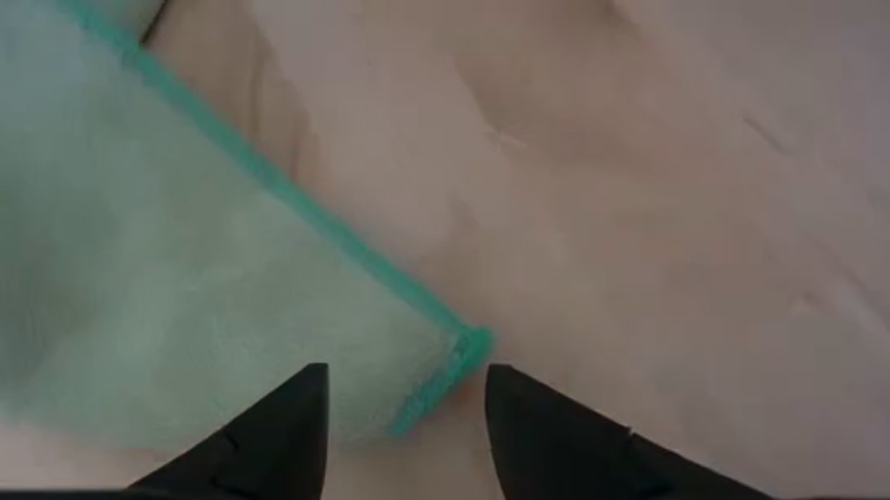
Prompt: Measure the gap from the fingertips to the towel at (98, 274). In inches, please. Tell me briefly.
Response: roughly 4.5 inches

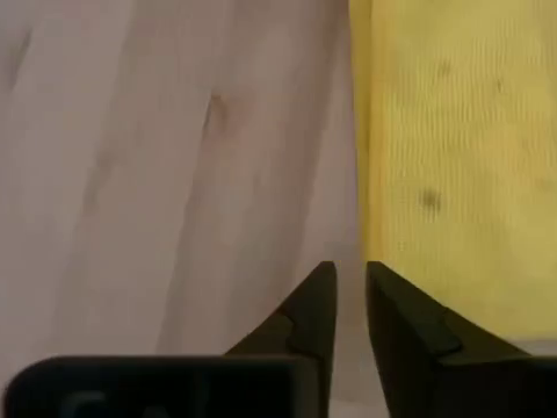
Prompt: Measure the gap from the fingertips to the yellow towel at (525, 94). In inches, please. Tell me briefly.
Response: roughly 3.9 inches

